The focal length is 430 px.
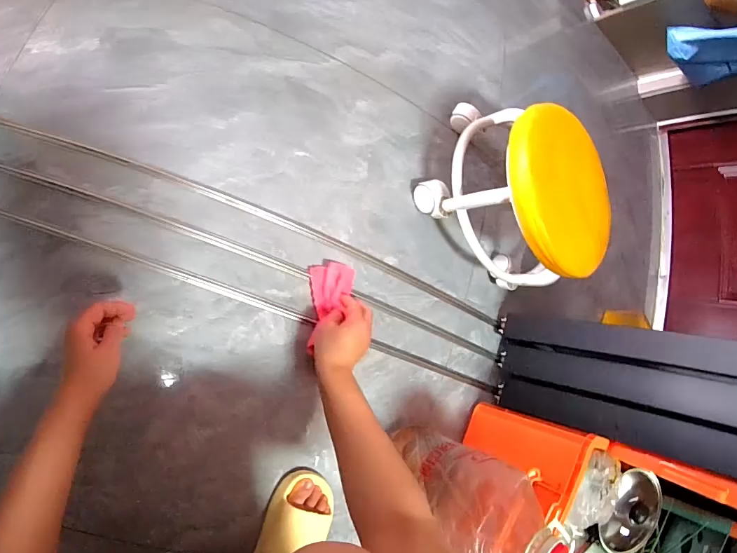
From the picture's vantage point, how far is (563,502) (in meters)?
0.534

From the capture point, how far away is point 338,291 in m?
0.603

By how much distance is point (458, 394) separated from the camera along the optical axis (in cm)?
75.0

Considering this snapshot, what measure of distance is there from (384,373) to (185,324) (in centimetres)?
31.6

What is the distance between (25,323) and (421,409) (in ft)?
2.021

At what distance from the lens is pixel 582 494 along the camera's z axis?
0.585 metres

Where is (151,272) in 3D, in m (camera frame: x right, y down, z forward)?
(-0.266, -0.009, 0.486)

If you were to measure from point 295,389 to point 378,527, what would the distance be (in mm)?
263

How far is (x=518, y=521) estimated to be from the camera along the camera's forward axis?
0.455 metres

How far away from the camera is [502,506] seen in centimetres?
45.8

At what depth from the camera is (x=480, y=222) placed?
78.5 centimetres

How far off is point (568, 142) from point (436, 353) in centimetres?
40.4

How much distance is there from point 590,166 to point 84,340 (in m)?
0.715

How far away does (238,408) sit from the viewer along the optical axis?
55.0 centimetres

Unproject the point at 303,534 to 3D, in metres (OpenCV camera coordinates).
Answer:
(-0.077, 0.374, 0.545)

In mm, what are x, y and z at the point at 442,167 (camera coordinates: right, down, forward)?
(136, -191, 739)

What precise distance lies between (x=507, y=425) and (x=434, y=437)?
20.8 cm

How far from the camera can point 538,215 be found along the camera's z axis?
54.8cm
